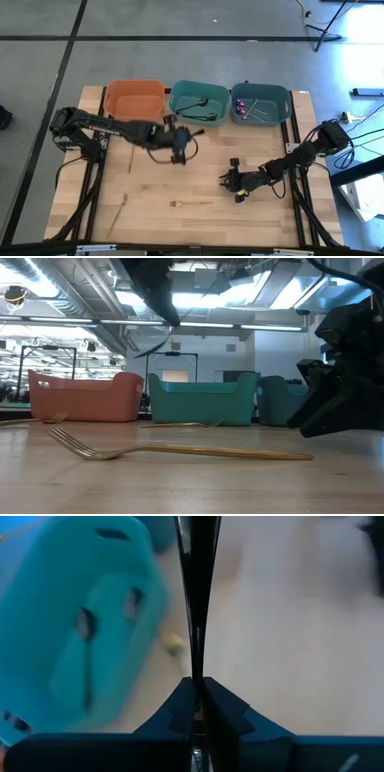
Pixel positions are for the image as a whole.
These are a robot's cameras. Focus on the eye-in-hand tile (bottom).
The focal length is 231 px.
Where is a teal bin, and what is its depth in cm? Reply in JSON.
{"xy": [67, 638], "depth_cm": 37.7}
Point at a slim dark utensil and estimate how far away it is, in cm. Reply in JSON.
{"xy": [196, 587], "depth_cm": 7.8}
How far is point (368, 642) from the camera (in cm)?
23.7
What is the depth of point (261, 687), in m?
0.259
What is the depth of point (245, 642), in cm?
28.2
